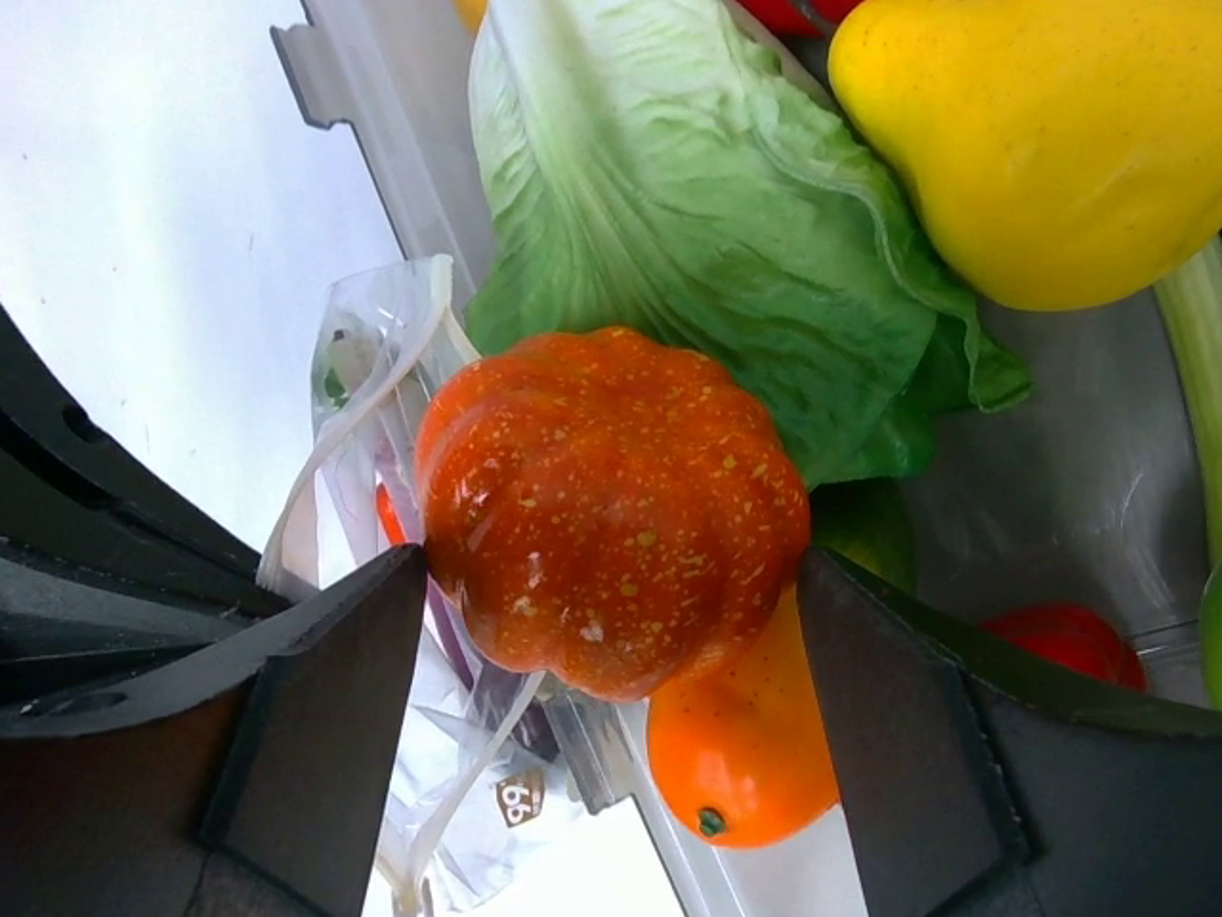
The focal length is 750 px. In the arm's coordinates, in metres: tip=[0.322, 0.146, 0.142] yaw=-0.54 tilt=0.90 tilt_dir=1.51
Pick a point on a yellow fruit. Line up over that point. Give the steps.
Yellow fruit: pixel (1051, 128)
Going straight down, the gripper lands at: (609, 564)
Offset right in the picture ≈ 0.074 m
Offset up in the picture ≈ 0.079 m
Picture right, in the arm's axes = (cos(yaw), sin(yaw)) = (cos(-0.54), sin(-0.54)) = (0.858, -0.514)
Picture up, in the arm's axes = (-sin(yaw), cos(yaw)) = (0.514, 0.858)
Move = offset right × picture right + offset up × picture up = 0.074 × (0.858, -0.514) + 0.079 × (0.514, 0.858) = (0.104, 0.030) m
Goal = tip + move = (0.322, 0.146) + (0.104, 0.030) = (0.426, 0.176) m
Distance to move = √(0.104² + 0.030²) = 0.108 m
Lined up already (within 0.02 m)? 0.108 ≥ 0.02, so no
